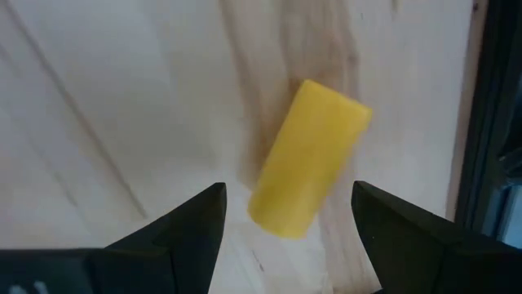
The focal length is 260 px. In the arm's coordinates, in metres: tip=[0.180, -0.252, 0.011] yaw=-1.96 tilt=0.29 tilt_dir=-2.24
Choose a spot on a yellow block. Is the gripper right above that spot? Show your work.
Yellow block: pixel (310, 155)
Spot straight below the gripper: (290, 193)
Error right in the image ~ 0.006 m
Error up in the image ~ 0.020 m
Image right, in the arm's axes = (cos(yaw), sin(yaw)) = (cos(-1.96), sin(-1.96)) = (-0.379, -0.925)
Image up, in the arm's axes = (-sin(yaw), cos(yaw)) = (0.925, -0.379)
Move = error right * image right + error up * image up = 0.006 * (-0.379, -0.925) + 0.020 * (0.925, -0.379) = (0.016, -0.013) m
Goal = tip + move = (0.180, -0.252) + (0.016, -0.013) = (0.196, -0.265) m
Length of the move = sqrt(0.016**2 + (-0.013)**2) = 0.021 m
Lined up (within 0.02 m)? 0.021 >= 0.02, so no
